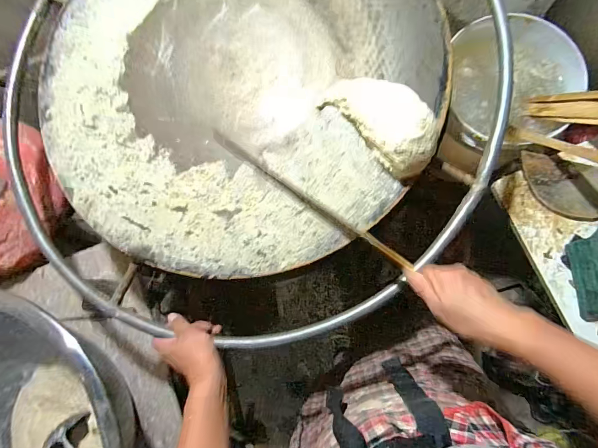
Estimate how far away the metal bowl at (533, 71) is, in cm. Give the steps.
Edges: (451, 78), (589, 78)
True size ≈ 29.3 cm
Size in the image = 589 − 451 = 138 px
Focal length ≈ 340 px
Depth = focal length × true size / size in the image = 340 × 29.3 / 138 = 72.2 cm
